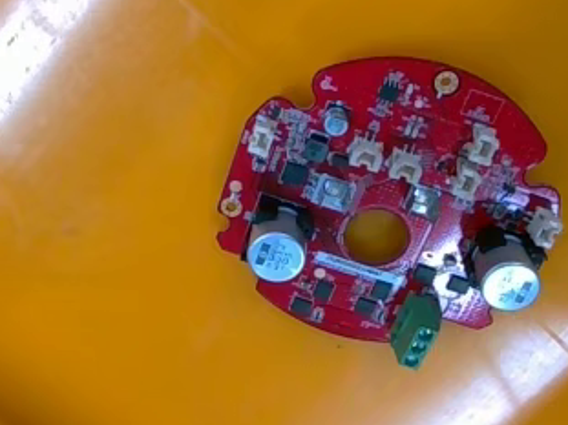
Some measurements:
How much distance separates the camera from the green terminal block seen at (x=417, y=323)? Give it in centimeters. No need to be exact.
20 centimeters
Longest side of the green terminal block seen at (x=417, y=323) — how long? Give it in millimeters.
22 millimeters
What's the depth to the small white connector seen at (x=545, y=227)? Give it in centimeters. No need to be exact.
19 centimeters
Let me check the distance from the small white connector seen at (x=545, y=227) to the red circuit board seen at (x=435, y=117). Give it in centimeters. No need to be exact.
4 centimeters
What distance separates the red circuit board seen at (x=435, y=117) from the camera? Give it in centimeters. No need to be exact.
19 centimeters
